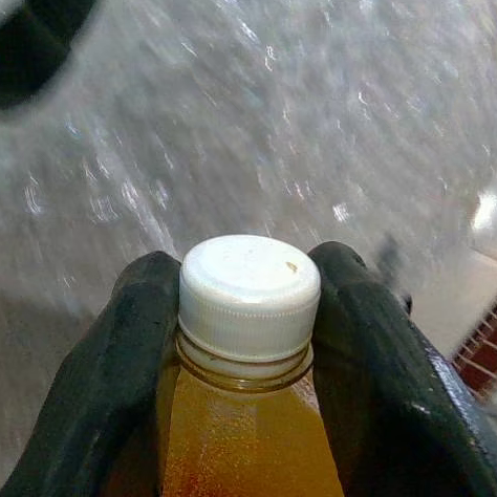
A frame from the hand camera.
Give your best guess for how wide the white cap is. Measure in centimeters.
=> approx. 2.5 centimeters
Tell me the distance from the viewpoint to the white cap. Measure in centimeters.
=> approx. 7.4 centimeters
